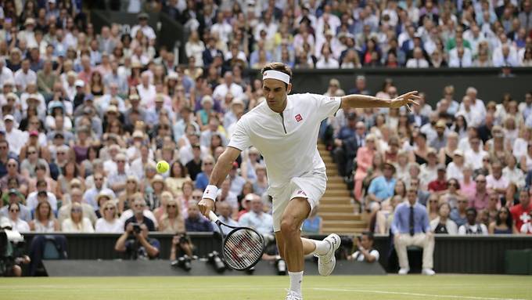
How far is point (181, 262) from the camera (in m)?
16.781
